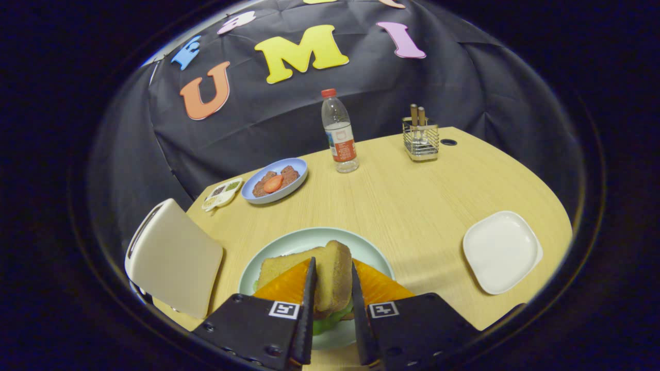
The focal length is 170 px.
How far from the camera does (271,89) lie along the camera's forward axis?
1.825 feet

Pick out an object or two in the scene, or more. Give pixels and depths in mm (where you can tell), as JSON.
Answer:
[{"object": "bread slice", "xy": [334, 276], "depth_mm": 108}, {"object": "empty tray", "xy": [500, 251]}, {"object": "blue dish", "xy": [276, 181], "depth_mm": 439}, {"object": "rack", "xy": [421, 137], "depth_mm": 362}, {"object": "plate", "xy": [296, 241], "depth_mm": 251}, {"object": "table", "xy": [408, 201], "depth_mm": 287}]

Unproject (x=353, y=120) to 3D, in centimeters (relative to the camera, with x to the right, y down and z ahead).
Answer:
(8.1, -34.1, 66.9)

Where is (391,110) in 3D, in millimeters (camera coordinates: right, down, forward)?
(255, -408, 645)

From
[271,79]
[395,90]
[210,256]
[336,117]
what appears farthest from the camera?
[395,90]

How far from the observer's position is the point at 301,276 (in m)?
0.11

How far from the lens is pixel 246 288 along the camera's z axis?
0.535 ft

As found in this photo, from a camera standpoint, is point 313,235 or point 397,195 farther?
point 397,195

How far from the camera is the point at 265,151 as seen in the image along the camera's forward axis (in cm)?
71.3

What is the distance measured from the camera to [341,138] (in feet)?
1.23

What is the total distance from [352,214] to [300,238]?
105mm

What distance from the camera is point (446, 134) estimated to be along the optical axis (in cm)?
51.3

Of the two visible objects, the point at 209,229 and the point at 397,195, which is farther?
the point at 209,229

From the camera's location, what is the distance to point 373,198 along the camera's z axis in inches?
12.67

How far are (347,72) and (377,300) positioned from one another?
0.79 meters

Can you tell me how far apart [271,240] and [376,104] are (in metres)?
0.71

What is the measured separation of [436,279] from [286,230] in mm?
274

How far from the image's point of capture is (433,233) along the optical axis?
21.1 cm
